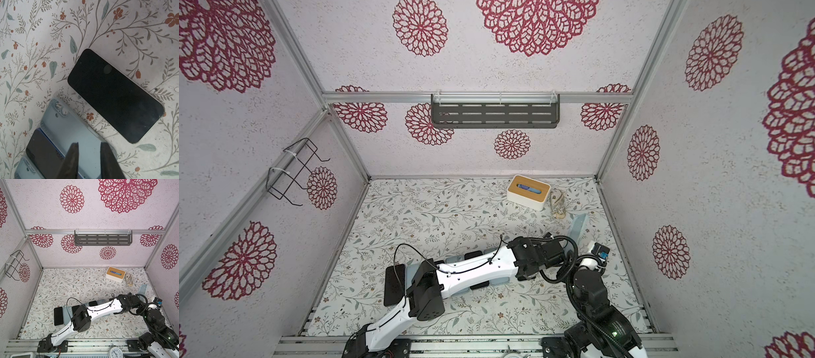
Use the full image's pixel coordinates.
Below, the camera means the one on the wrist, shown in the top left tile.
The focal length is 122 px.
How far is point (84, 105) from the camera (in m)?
0.219
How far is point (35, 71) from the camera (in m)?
0.267
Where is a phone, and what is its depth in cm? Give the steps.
Pixel: (115, 95)
Endpoints: (77, 60), (150, 128)
Apparent size = sqrt((150 - 77)^2 + (128 - 60)^2) = 100 px
Actual size ≈ 14.7 cm
Distance from the camera = focal length * actual size / apparent size = 122 * 14.7 / 100 = 17.9 cm
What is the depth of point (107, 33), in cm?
19.9
